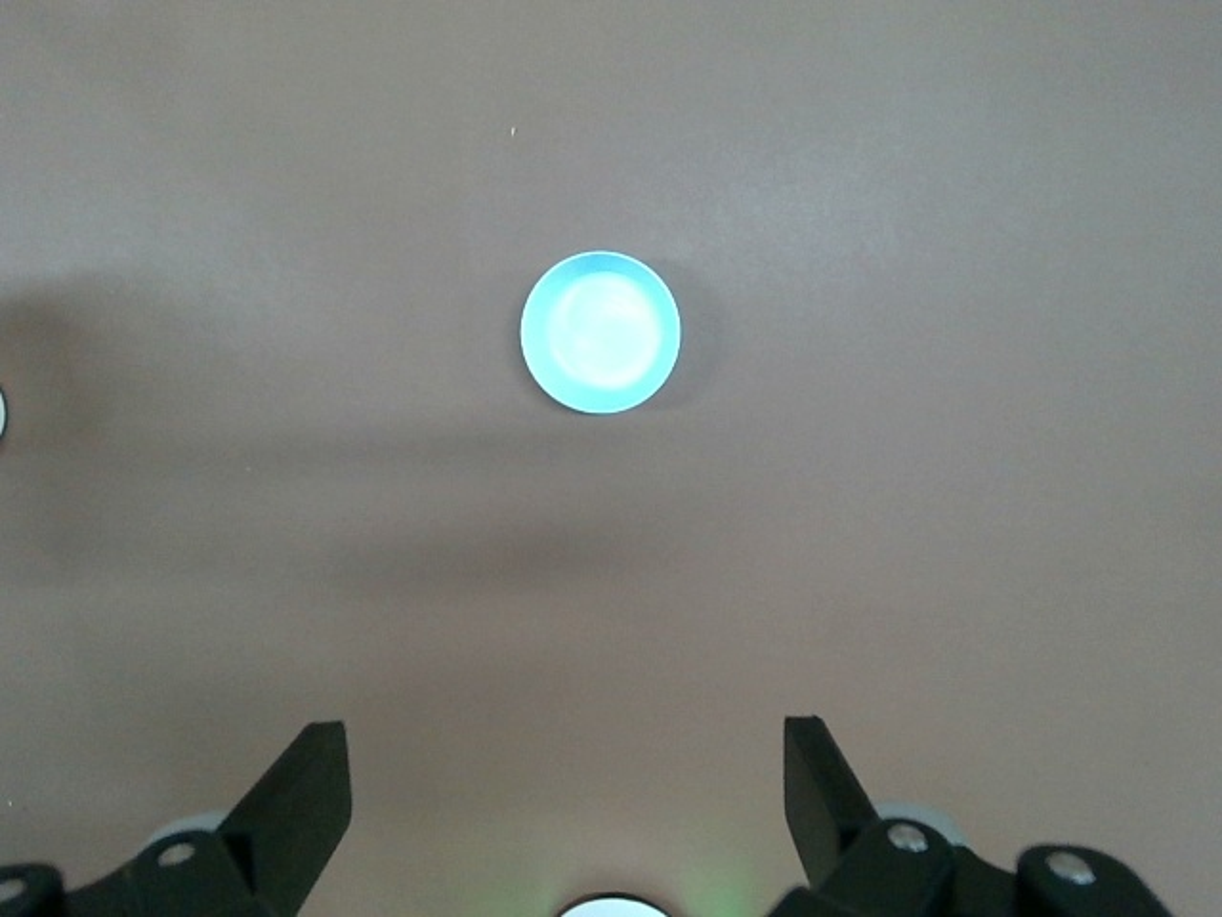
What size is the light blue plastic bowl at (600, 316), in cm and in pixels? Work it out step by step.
Real size ≈ 12.3 cm
Edge pixels: (601, 251), (601, 413)
Apparent size = 413 - 251 = 162 px
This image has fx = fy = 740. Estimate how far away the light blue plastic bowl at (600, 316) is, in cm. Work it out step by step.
Distance = focal length * real size / apparent size = 740 * 12.3 / 162 = 56.2 cm
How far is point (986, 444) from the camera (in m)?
0.589
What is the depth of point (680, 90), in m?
0.554
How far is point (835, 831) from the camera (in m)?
0.113
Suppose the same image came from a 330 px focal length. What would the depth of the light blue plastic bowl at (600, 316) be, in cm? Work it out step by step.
Distance = focal length * real size / apparent size = 330 * 12.3 / 162 = 25.1 cm
